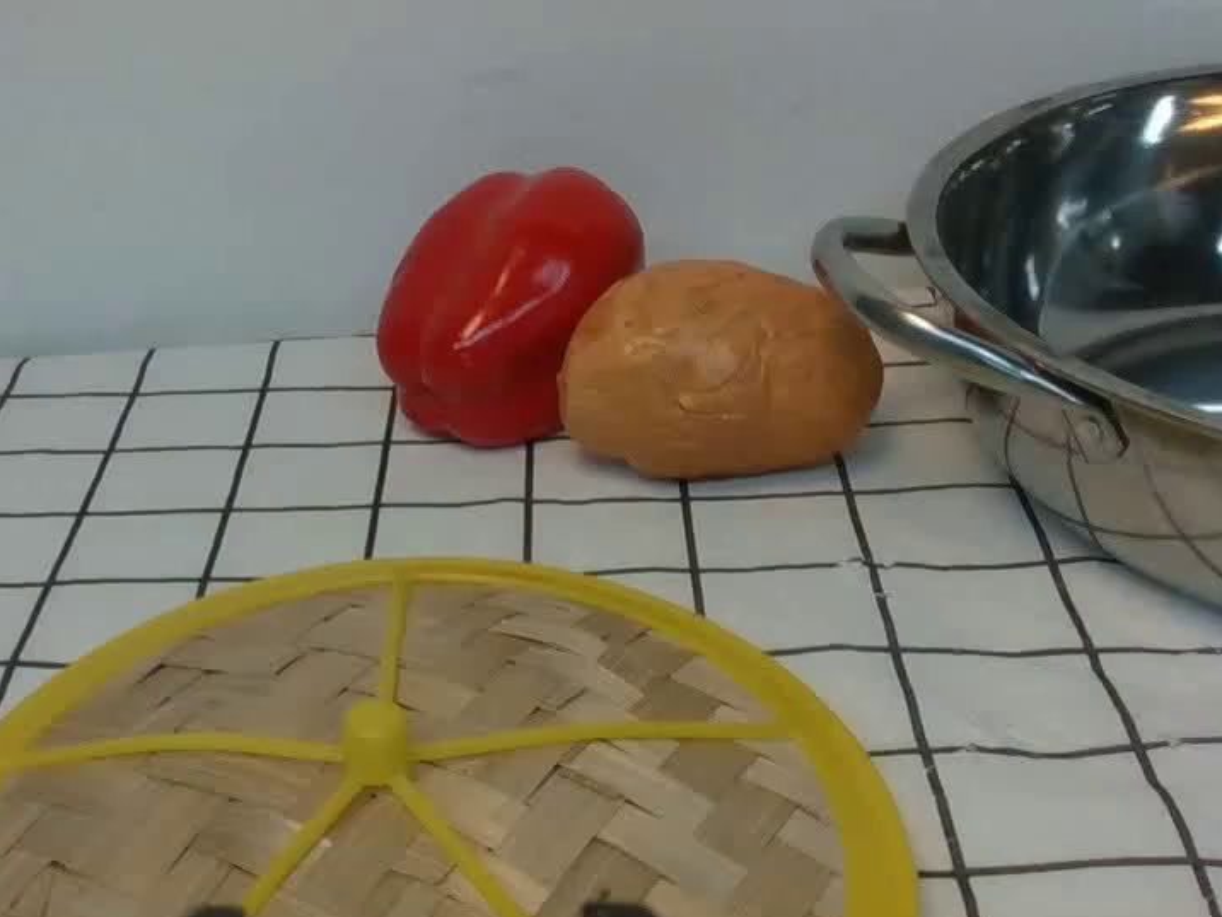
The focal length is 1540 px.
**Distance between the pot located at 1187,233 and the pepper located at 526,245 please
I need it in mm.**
213mm

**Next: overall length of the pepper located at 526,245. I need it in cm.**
9.2cm

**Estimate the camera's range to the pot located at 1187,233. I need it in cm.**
48.7cm

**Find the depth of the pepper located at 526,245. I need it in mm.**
456mm

